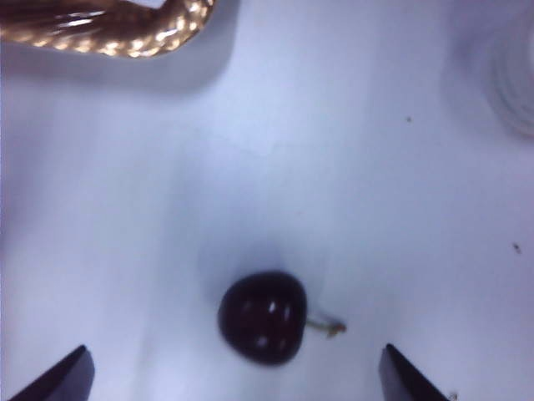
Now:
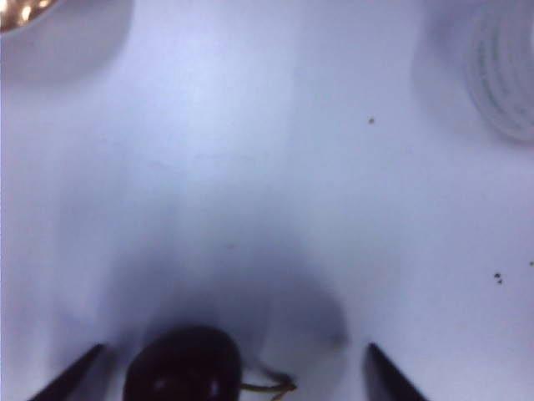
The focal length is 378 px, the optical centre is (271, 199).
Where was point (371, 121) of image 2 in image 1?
[408, 120]
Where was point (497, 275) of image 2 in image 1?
[515, 246]
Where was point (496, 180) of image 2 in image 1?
[511, 167]
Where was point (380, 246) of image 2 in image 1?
[416, 217]
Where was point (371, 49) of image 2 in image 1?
[407, 66]
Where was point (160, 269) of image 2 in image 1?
[244, 229]
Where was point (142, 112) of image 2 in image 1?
[236, 113]
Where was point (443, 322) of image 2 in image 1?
[470, 282]
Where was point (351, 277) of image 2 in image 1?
[392, 242]
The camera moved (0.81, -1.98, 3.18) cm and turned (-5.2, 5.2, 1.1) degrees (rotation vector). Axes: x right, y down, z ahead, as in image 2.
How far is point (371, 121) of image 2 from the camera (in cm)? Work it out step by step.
In image 1: (408, 120)
Lens distortion: small
Without the rotation = (408, 120) rotated by (5.2, -5.2, -1.1) degrees = (371, 84)
Disparity in y = 84 - 121 = -37 px
Pixels from centre = 84 - 199 = -115 px
Depth = (focal length * move down - pixels from centre * move ahead) / disparity = (378 * (-1.98) - (-115) * 3.18) / (-37) = (-748.44 - (-365.7)) / (-37) = -382.74 / (-37) = 10.3 cm
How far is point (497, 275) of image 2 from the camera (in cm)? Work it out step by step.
In image 1: (515, 246)
Lens distortion: small
Without the rotation = (515, 246) rotated by (5.2, -5.2, -1.1) degrees = (468, 206)
Disparity in y = 206 - 275 = -69 px
Pixels from centre = 206 - 199 = 7 px
Depth = (focal length * move down - pixels from centre * move ahead) / disparity = (378 * (-1.98) - 7 * 3.18) / (-69) = (-748.44 - 22.26) / (-69) = -770.7 / (-69) = 11.2 cm
